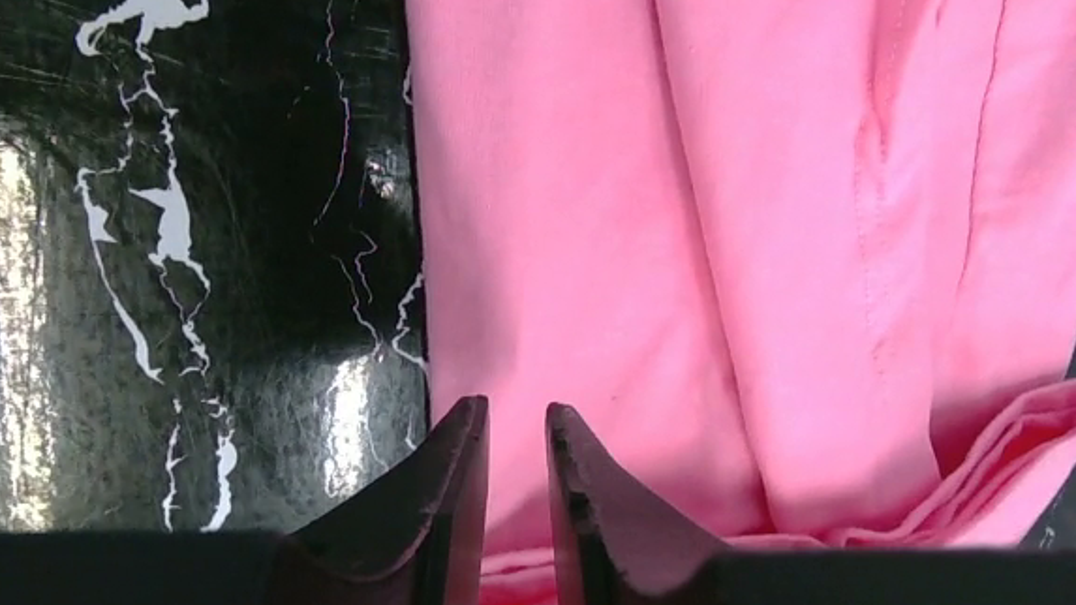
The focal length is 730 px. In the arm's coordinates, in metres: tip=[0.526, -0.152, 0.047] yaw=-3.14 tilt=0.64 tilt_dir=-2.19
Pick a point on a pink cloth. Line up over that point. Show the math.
Pink cloth: at (772, 134)
Spot straight below the gripper: (474, 369)
Offset right in the picture ≈ 0.068 m
Offset up in the picture ≈ 0.053 m
Picture right, in the arm's axes = (cos(yaw), sin(yaw)) = (cos(-3.14), sin(-3.14)) = (-1.000, -0.002)
Picture up, in the arm's axes = (-sin(yaw), cos(yaw)) = (0.002, -1.000)
Move = offset right · picture right + offset up · picture up = 0.068 · (-1.000, -0.002) + 0.053 · (0.002, -1.000) = (-0.068, -0.053) m
Goal = tip + move = (0.526, -0.152) + (-0.068, -0.053) = (0.458, -0.205) m
Distance to move = √((-0.068)² + (-0.053)²) = 0.086 m
Lined up before the move (within 0.02 m)? 0.086 ≥ 0.02, so no
